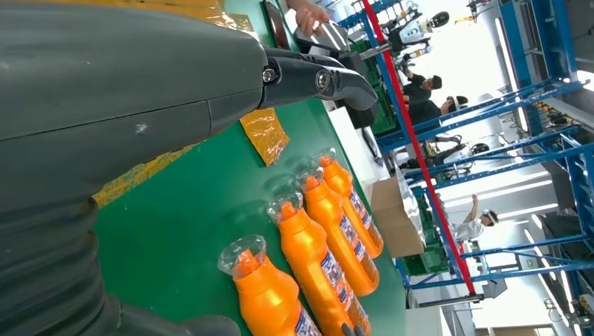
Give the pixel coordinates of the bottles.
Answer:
(314, 252)

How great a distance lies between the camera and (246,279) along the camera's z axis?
1.243 feet
